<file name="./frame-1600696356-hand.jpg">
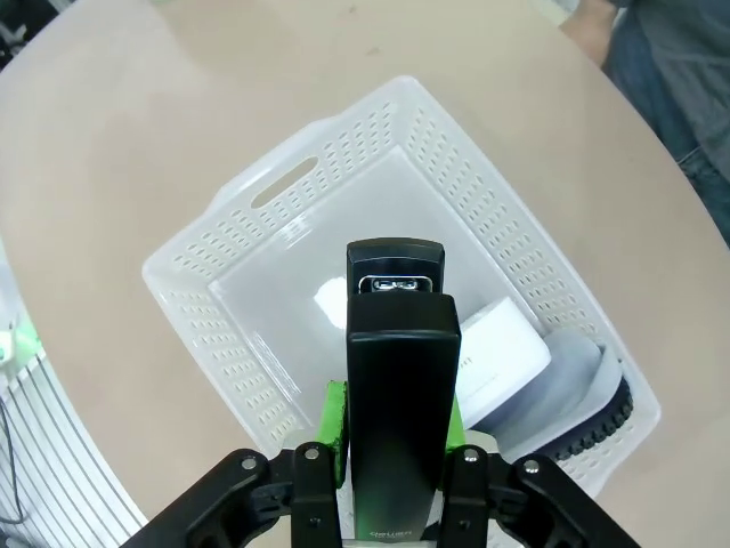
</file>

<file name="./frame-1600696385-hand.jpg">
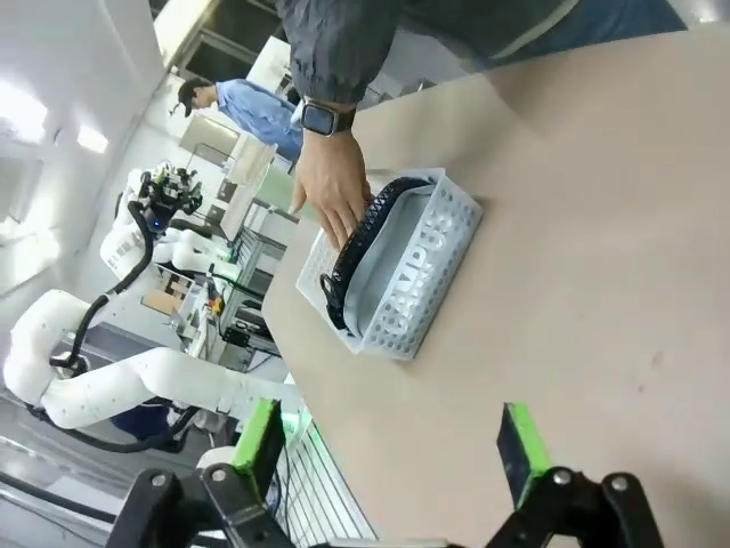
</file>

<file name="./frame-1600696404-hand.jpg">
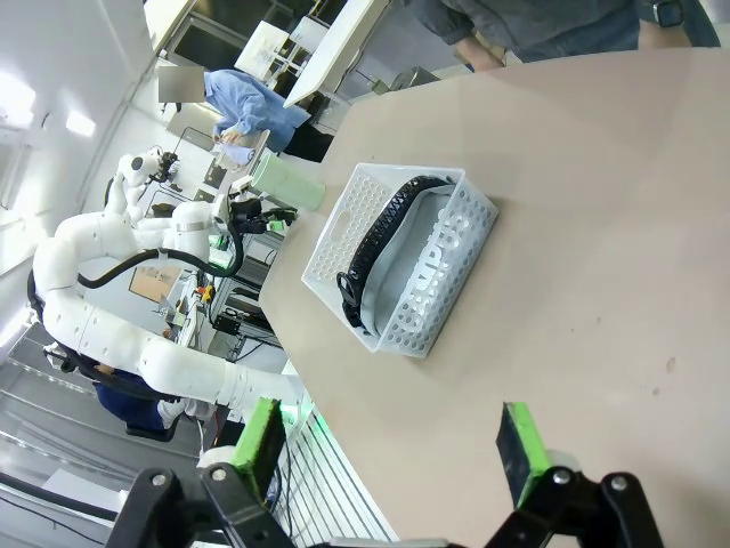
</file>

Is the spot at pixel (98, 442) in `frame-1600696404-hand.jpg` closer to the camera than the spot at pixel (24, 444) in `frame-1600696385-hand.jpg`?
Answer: No.
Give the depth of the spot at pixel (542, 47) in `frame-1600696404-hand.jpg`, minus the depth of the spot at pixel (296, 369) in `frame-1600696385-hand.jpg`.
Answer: -0.219 m.
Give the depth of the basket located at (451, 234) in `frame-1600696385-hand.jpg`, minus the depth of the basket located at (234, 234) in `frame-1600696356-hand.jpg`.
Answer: 0.163 m.
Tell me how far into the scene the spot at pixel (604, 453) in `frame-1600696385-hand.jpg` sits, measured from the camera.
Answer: 0.232 m.
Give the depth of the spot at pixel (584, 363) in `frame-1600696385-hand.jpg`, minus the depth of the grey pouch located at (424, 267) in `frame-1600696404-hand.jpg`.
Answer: -0.152 m.
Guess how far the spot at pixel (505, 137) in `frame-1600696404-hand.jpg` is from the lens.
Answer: 0.486 m.
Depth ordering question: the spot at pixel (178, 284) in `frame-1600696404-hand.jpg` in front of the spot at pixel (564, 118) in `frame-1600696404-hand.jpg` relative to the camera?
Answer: No.
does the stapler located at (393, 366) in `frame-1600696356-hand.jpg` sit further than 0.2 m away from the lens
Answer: No.
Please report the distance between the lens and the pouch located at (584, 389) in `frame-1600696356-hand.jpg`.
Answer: 0.217 m.
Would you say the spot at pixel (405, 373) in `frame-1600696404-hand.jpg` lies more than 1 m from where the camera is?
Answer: No.
